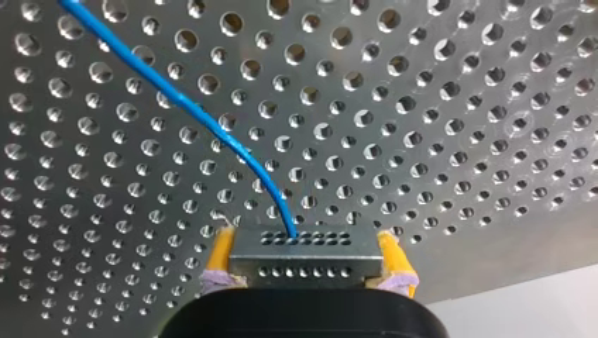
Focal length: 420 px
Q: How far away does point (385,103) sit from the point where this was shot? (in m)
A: around 0.196 m
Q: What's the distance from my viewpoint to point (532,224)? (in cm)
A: around 24.9 cm
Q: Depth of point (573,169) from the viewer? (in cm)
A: around 22.5 cm
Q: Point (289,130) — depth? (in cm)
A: around 20.2 cm
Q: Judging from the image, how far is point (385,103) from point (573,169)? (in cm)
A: around 11.3 cm
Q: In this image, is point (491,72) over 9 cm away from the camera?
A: yep
